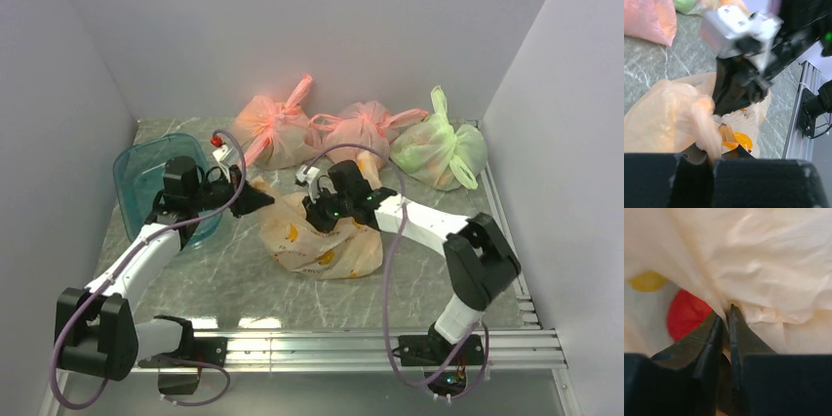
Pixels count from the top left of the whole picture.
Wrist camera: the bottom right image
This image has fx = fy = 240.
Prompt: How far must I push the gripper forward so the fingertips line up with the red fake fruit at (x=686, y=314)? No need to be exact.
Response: The red fake fruit at (x=686, y=314): 2 centimetres.

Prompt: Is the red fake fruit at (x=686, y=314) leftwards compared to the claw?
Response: yes

